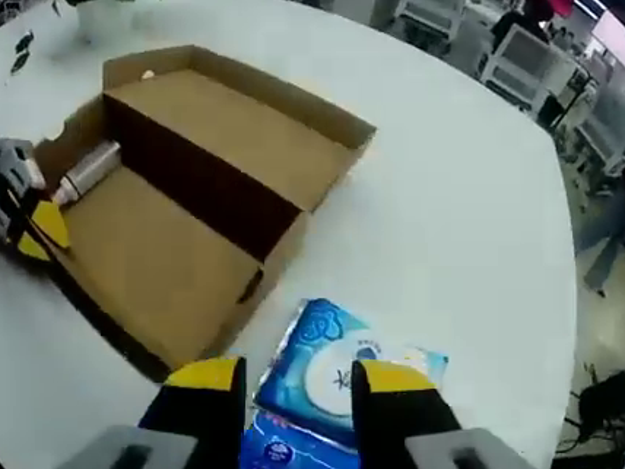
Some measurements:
camera-to-spot at pixel 289,319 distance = 22.7 centimeters.
camera-to-spot at pixel 314,412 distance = 16.5 centimeters.
camera-to-spot at pixel 260,273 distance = 16.4 centimeters.
camera-to-spot at pixel 286,116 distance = 29.0 centimeters.
